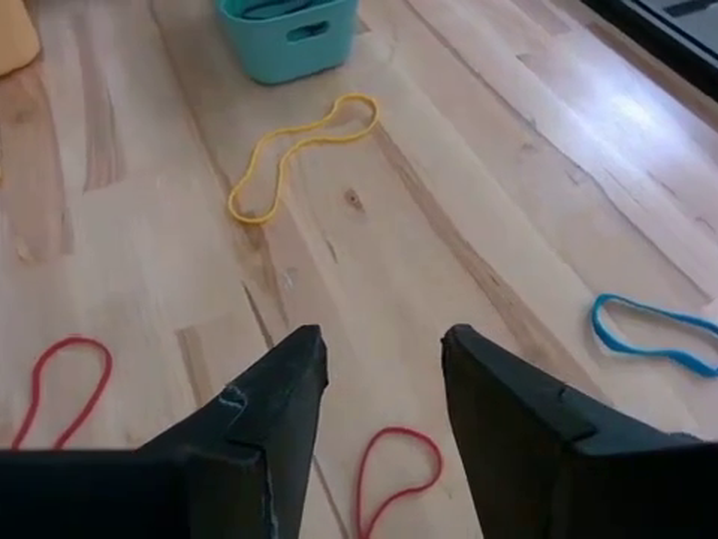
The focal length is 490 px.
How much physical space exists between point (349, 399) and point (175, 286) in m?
0.121

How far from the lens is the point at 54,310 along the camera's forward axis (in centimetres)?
27.1

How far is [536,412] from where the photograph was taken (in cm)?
6.8

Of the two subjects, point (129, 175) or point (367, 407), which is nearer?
point (367, 407)

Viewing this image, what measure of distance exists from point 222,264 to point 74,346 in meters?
0.091

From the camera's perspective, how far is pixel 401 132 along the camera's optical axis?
0.345 meters

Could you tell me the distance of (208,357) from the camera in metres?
0.256

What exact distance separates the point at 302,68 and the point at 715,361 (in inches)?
12.66

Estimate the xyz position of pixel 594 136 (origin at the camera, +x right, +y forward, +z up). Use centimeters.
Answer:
(16.3, 34.0, 9.2)

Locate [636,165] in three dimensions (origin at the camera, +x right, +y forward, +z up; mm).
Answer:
(183, 325, 69)

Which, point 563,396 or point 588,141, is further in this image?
point 588,141

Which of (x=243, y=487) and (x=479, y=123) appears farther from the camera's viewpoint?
(x=479, y=123)

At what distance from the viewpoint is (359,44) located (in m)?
0.403

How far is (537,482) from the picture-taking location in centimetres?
6.8

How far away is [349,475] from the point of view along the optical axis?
22.4cm

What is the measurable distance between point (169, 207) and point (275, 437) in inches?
11.09

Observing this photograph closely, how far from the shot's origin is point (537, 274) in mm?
281
